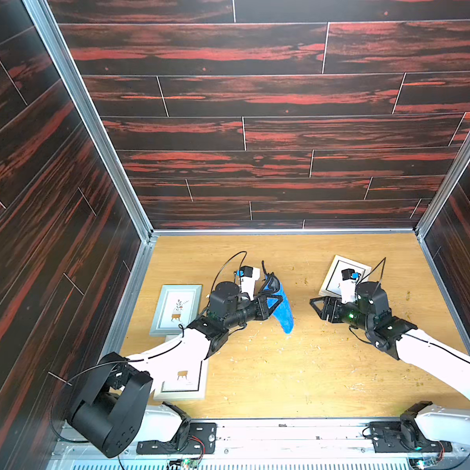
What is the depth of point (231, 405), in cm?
81.0
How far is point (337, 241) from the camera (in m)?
1.20
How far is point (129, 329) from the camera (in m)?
0.96
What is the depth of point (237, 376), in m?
0.86
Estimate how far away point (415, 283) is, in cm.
106.9
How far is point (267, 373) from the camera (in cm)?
86.3
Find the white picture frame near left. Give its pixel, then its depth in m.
(190, 381), 0.839 m
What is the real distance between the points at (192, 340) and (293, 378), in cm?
39.5
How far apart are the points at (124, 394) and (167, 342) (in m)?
0.14
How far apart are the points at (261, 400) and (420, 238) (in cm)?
95.2
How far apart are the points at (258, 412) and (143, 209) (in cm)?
88.6
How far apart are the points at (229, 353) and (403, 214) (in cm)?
89.5
